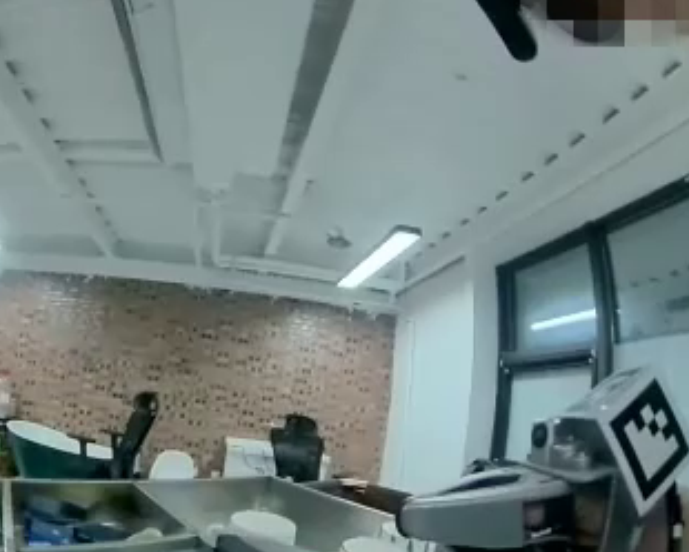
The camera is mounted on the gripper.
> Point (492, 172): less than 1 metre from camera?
No.
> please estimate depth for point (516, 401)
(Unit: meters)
2.66 metres.
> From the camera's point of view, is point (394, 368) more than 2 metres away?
Yes.
